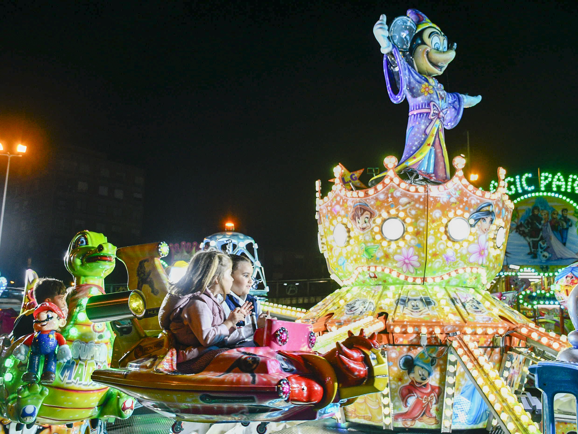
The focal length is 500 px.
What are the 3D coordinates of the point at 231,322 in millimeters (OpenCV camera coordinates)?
(-360, 663, 3127)

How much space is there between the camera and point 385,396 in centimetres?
749

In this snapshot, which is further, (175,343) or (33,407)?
(33,407)

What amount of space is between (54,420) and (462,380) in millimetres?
5554

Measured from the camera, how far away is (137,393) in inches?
118

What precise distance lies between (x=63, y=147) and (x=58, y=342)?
85.5ft

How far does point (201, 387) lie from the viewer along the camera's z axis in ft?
9.04

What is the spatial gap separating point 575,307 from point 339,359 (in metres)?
2.80

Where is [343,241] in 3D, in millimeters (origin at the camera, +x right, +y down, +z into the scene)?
(934, 427, 8504)

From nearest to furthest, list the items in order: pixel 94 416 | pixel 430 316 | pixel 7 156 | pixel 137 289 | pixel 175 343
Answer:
1. pixel 175 343
2. pixel 137 289
3. pixel 94 416
4. pixel 430 316
5. pixel 7 156

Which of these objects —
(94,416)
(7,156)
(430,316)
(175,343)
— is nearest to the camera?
(175,343)

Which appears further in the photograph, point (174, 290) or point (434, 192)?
point (434, 192)

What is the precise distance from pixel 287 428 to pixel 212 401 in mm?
5759

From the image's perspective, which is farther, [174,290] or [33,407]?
[33,407]

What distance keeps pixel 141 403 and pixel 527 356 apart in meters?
5.87

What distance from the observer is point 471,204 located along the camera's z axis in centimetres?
785

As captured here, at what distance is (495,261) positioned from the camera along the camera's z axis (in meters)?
8.38

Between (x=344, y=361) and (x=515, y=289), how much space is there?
17.0 meters

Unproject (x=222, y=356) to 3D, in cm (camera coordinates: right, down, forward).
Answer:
(-39, 82, 292)

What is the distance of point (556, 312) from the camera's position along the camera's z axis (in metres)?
18.1

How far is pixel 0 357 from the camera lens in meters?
5.40

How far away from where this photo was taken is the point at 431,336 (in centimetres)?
729

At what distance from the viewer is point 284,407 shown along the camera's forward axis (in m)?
2.87
